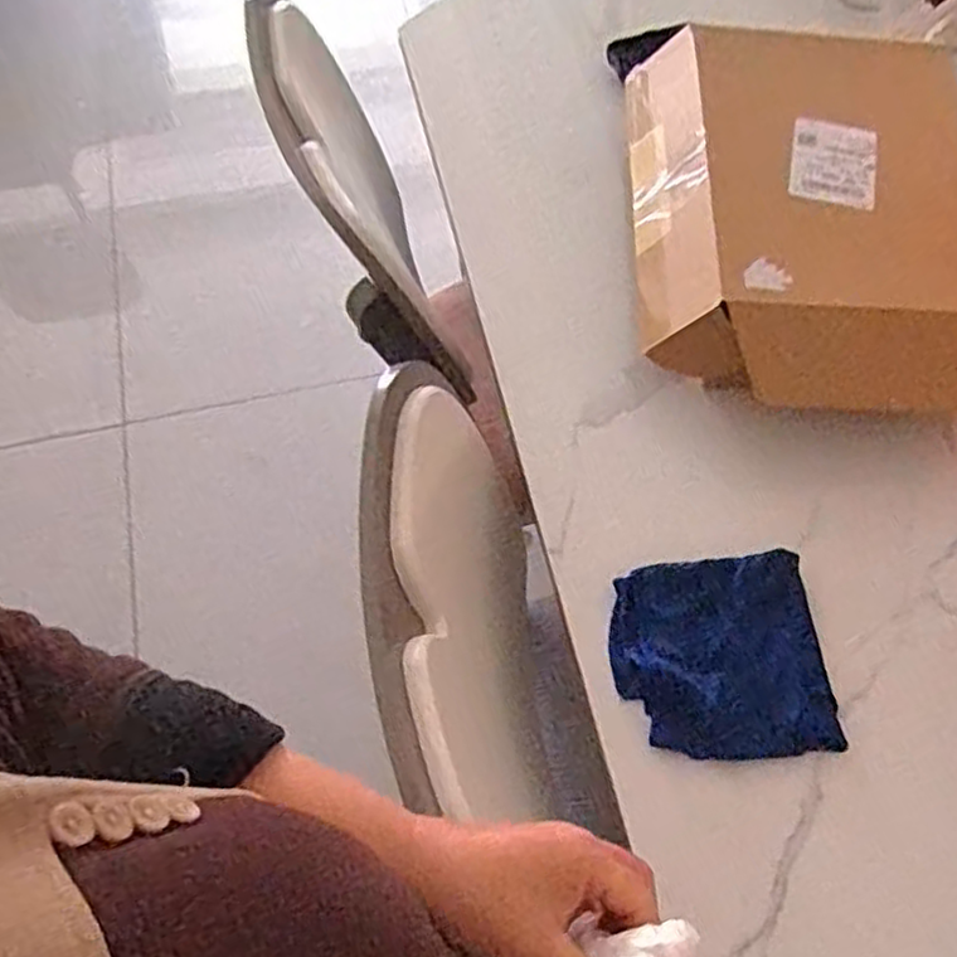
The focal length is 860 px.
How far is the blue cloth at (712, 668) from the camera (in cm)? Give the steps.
Edges: (607, 655), (822, 655)
Real size ≈ 16.1 cm
Size in pixels = 822 - 607 = 215 px
Distance from the camera = focal length × real size / size in pixels = 860 × 16.1 / 215 = 64.4 cm
